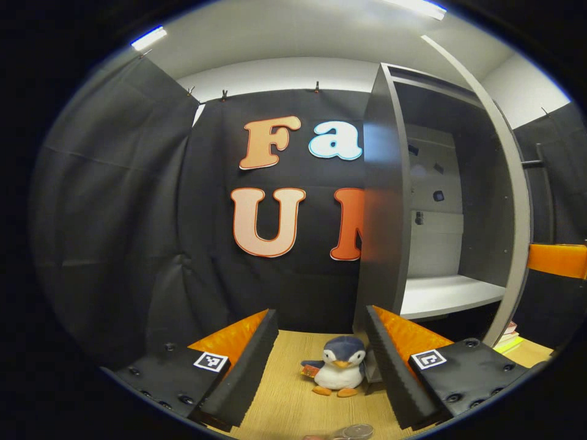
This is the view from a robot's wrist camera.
<question>Work out which of the grey cabinet at [383, 201] and the spot at [243, 235] is closer to the camera.
Options: the grey cabinet at [383, 201] | the spot at [243, 235]</question>
<answer>the grey cabinet at [383, 201]</answer>
<question>How far does the penguin plush at [339, 370] lie from the point of view of this shot?
Options: 18.7 centimeters | 6.6 centimeters | 11.1 centimeters | 31.5 centimeters</question>
<answer>31.5 centimeters</answer>
<question>What is the distance between the camera and the spot at [306, 280]?
Options: 70.5 centimeters | 49.4 centimeters</question>
<answer>70.5 centimeters</answer>
<question>I'd like to know which is nearer the camera: the spot at [235, 225] or the spot at [308, 361].
Options: the spot at [308, 361] | the spot at [235, 225]</question>
<answer>the spot at [308, 361]</answer>
<question>Of the spot at [166, 283] and the spot at [247, 96], is the latter farther from the camera?
Options: Yes | No</question>
<answer>Yes</answer>
<question>I'd like to know the distance between the penguin plush at [339, 370] and the spot at [235, 225].
Options: 33.6 centimeters | 269.5 centimeters | 134.7 centimeters | 67.3 centimeters</question>
<answer>67.3 centimeters</answer>
